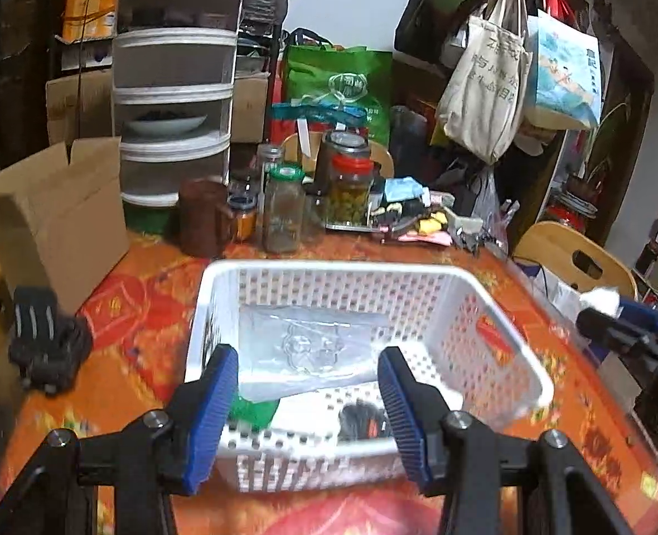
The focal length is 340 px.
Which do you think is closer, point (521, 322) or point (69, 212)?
point (69, 212)

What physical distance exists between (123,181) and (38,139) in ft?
1.981

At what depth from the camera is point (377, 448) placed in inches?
7.91

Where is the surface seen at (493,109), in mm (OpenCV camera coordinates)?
(462, -433, 801)

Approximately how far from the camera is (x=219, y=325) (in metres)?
0.352

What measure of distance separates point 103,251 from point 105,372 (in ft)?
0.681

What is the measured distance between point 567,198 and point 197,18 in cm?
229.6

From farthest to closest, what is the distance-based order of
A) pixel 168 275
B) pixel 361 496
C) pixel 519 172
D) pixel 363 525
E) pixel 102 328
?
pixel 519 172, pixel 168 275, pixel 102 328, pixel 361 496, pixel 363 525

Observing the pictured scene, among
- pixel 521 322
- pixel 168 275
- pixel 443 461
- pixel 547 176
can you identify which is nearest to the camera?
pixel 443 461

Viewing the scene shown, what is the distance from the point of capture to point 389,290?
403 mm

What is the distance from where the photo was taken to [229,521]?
234 mm

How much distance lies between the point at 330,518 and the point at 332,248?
486 mm

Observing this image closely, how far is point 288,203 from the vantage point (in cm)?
56.8

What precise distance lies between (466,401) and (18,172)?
674mm

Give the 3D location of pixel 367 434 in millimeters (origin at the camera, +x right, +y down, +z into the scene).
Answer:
(38, 155, 293)

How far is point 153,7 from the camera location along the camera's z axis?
40.7cm

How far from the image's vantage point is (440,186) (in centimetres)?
112.2

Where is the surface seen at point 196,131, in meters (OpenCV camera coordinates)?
(-0.240, -0.249, 0.562)

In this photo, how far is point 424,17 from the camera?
77.4 cm

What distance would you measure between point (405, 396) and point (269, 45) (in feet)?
3.529

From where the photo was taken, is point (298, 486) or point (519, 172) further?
point (519, 172)

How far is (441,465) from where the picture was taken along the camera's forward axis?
0.066m

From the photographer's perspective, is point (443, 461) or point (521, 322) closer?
point (443, 461)
